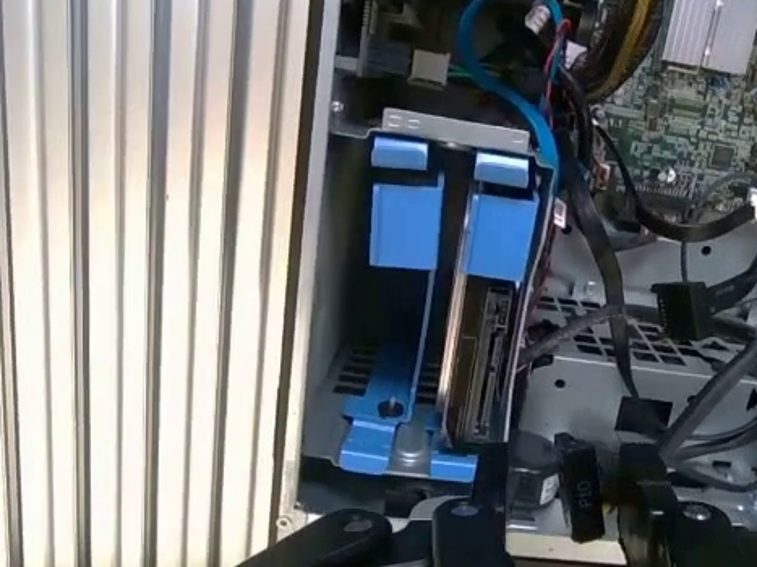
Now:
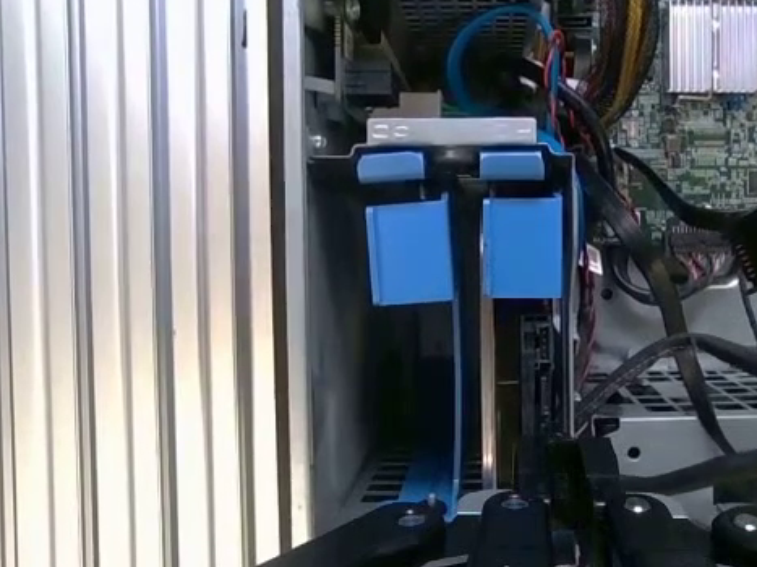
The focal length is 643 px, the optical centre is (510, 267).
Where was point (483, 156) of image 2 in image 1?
[480, 159]
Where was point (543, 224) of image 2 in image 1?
[520, 223]
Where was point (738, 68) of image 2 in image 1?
[728, 49]
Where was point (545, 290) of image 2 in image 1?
[511, 274]
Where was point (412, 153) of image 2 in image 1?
[419, 145]
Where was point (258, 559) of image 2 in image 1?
[230, 399]
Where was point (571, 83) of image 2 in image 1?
[570, 54]
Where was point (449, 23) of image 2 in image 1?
out of view
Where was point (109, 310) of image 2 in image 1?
[106, 166]
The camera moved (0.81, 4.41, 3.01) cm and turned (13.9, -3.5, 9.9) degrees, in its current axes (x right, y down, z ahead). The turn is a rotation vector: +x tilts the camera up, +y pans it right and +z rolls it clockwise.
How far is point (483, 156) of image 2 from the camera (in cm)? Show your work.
Same point in image 1: (480, 159)
Lens distortion: small
Corrected for the turn = (480, 159) rotated by (-13.9, 3.5, -9.9) degrees = (515, 319)
Parallax in y = 319 - 156 = 163 px
Pixels from centre = 319 - 267 = 52 px
Depth = (focal length * move down - pixels from centre * move ahead) / parallax = (643 * 4.41 - 52 * 3.01) / 163 = (2835.63 - 156.52) / 163 = 2679.11 / 163 = 16.4 cm
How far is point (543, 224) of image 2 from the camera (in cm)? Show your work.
Same point in image 1: (520, 223)
Lens distortion: small
Corrected for the turn = (520, 223) rotated by (-13.9, 3.5, -9.9) degrees = (566, 375)
Parallax in y = 375 - 224 = 151 px
Pixels from centre = 375 - 267 = 108 px
Depth = (focal length * move down - pixels from centre * move ahead) / parallax = (643 * 4.41 - 108 * 3.01) / 151 = (2835.63 - 325.08) / 151 = 2510.55 / 151 = 16.6 cm
